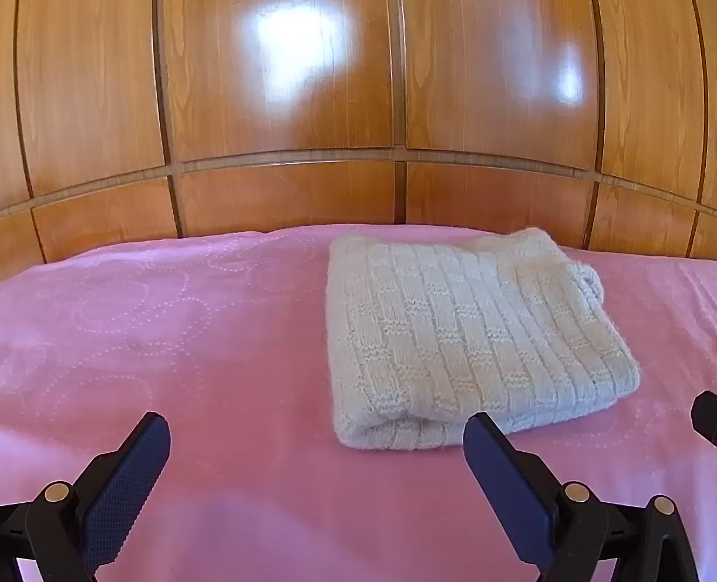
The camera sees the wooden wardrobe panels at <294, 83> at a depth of 0.48 m.
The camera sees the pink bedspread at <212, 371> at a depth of 0.27 m.
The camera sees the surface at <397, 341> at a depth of 0.23 m.
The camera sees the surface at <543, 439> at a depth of 0.21 m.
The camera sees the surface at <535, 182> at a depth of 0.56 m.
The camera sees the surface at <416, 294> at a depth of 0.26 m.
